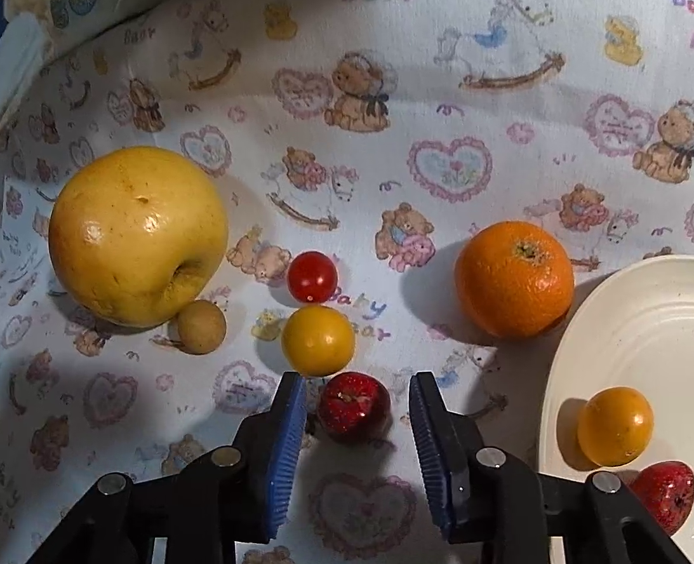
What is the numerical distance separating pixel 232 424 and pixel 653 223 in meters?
0.200

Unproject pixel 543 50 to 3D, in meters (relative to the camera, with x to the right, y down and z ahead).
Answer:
(0.068, -0.081, 0.106)

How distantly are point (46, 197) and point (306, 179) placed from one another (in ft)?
0.897

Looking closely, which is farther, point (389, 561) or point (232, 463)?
point (389, 561)

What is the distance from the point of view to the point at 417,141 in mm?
154

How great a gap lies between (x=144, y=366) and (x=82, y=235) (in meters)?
0.073

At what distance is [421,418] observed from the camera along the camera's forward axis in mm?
99

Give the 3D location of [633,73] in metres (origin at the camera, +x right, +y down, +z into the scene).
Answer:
(0.102, -0.075, 0.096)

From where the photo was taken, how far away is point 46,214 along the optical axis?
0.285 m

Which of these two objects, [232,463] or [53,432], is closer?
[232,463]

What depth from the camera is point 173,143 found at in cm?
20.3

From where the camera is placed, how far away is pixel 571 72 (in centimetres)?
10.8

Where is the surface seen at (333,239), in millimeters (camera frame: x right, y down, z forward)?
(-7, -22, 200)

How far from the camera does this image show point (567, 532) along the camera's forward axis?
0.193 ft

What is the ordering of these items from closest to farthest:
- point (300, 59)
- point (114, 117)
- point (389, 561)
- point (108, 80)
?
point (389, 561), point (300, 59), point (108, 80), point (114, 117)

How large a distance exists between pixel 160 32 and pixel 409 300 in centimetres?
18.4

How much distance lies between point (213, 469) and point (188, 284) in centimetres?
12.2

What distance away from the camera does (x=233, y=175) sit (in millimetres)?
204

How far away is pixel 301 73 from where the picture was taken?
14.6 centimetres

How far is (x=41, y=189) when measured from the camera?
272mm

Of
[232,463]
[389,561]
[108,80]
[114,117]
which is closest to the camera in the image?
[232,463]

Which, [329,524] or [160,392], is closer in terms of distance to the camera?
[329,524]

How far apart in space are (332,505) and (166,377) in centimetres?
9.8
